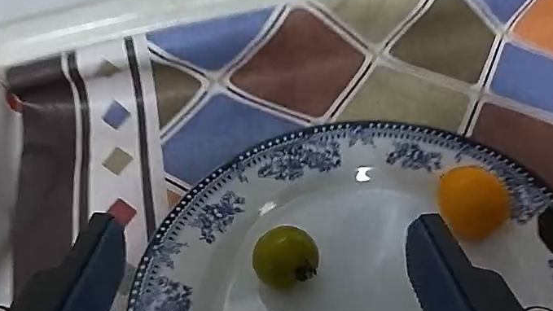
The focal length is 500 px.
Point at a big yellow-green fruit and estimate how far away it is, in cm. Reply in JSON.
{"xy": [287, 257], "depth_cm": 19.9}
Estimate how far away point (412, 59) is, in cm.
33.2
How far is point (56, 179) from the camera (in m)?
0.260
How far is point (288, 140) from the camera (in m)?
0.265
